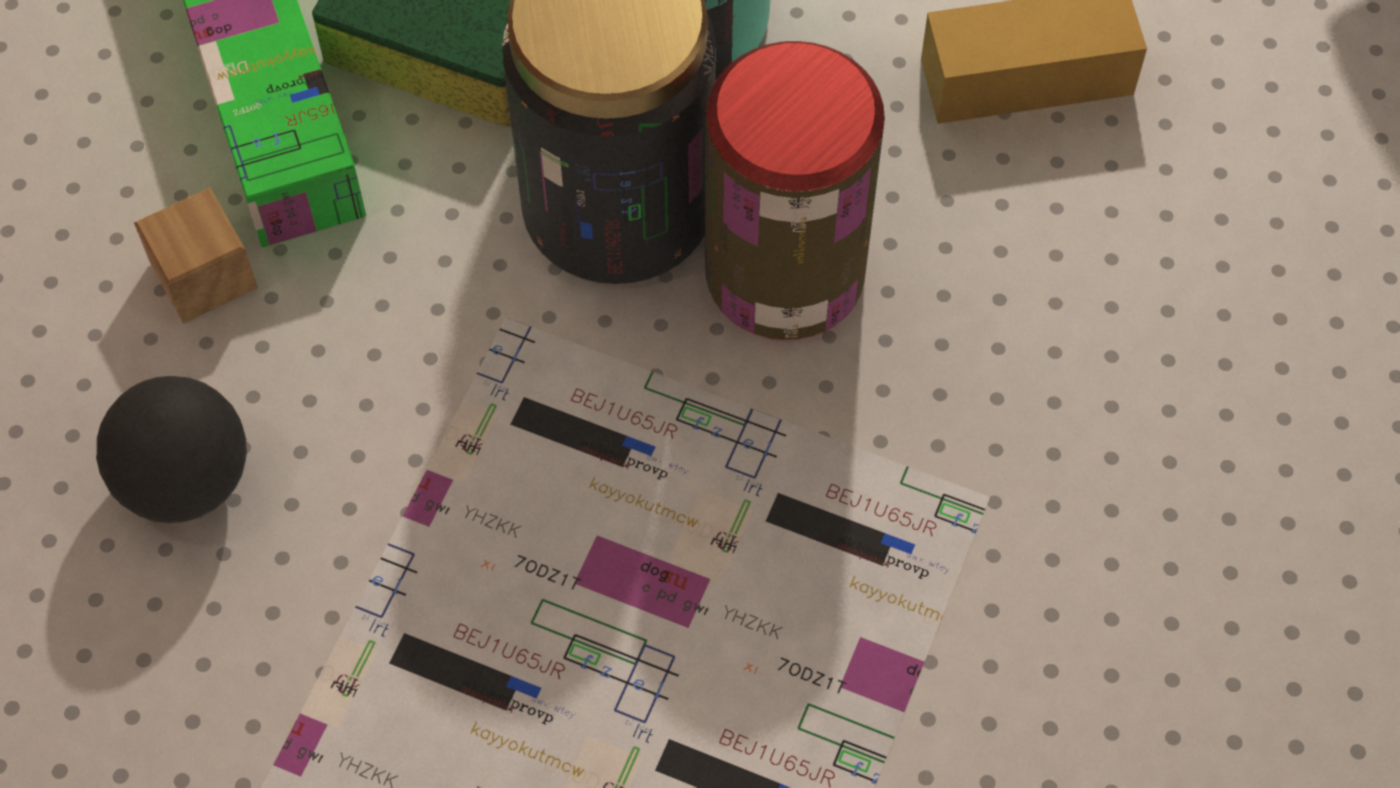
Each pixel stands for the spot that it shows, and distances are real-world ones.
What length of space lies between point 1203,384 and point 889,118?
0.18m

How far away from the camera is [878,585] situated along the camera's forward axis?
919 mm

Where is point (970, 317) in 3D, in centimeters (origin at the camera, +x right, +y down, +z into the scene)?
(11.1, -3.1, 97.4)

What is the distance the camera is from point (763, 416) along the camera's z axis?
953mm

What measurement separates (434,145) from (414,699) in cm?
24.9

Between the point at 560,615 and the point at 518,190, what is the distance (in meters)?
0.19

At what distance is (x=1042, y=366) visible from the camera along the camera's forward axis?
3.162ft

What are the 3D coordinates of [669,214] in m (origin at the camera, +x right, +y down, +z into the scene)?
(-0.012, -0.071, 0.939)

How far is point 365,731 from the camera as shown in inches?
35.13

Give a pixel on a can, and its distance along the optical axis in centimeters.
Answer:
(790, 187), 86.3 centimeters

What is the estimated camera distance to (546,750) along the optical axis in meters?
0.89

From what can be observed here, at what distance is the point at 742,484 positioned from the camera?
93.9cm

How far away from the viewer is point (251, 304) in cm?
97.7

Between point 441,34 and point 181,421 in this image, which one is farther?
point 441,34

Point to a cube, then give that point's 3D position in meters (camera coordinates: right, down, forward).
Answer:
(196, 255), at (-0.201, -0.055, 0.948)

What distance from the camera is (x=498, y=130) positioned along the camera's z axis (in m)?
1.02

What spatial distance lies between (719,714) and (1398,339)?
321 millimetres
